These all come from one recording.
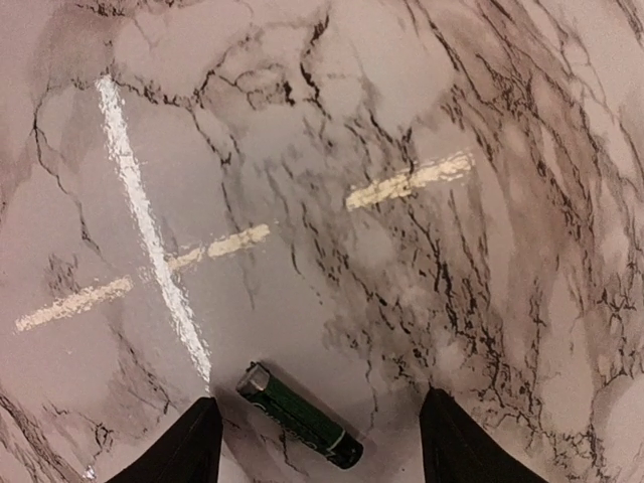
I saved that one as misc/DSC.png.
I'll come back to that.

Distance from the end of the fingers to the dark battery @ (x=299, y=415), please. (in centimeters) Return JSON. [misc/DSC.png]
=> {"value_cm": 0.9}
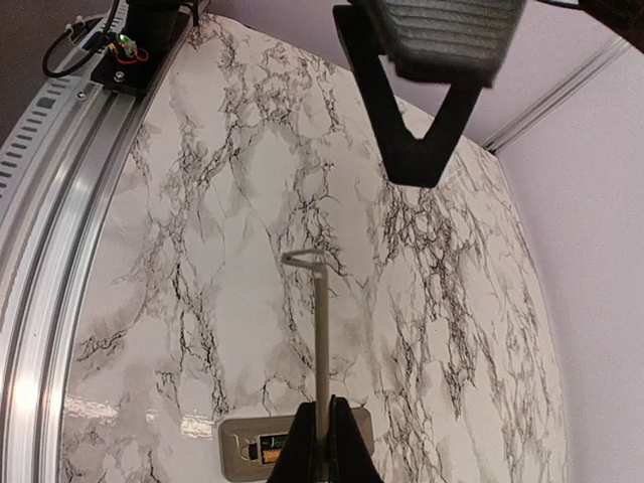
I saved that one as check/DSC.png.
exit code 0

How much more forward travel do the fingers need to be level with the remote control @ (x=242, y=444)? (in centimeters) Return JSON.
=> {"value_cm": 6.3}
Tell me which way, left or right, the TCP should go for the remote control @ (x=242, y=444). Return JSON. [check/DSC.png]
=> {"value": "left"}
